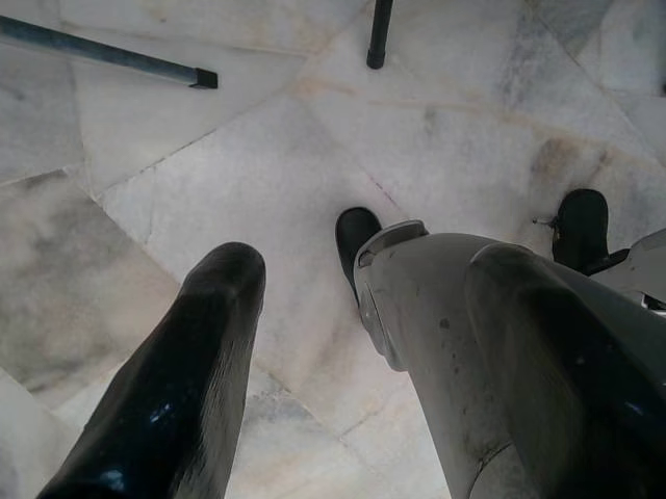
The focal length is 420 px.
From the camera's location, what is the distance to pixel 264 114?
57.7cm

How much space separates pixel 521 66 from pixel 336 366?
1.628 feet

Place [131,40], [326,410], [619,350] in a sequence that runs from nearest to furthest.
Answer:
1. [619,350]
2. [131,40]
3. [326,410]

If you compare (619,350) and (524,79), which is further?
(524,79)

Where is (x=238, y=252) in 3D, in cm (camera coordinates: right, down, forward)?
(-2.1, 0.1, 9.4)

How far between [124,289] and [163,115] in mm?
252

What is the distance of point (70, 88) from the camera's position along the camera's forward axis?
0.564 m

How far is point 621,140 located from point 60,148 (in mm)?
776

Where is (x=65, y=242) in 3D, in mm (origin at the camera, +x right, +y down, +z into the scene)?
(-382, -9, 597)

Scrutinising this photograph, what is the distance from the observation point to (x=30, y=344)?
62.1cm

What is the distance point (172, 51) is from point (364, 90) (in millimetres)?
262

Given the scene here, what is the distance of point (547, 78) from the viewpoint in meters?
0.577

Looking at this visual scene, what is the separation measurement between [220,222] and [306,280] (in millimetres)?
146

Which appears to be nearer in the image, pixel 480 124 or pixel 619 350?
pixel 619 350

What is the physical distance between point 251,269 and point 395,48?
1.834ft

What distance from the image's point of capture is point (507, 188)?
1.963ft

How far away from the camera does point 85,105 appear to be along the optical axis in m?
0.568

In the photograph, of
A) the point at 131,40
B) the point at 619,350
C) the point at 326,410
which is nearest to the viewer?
the point at 619,350

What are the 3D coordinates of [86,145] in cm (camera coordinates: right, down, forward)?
(-33.8, -14.3, 57.6)

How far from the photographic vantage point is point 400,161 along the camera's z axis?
1.938ft

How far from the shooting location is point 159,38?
0.559m

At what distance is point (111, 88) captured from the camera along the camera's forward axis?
1.854 feet
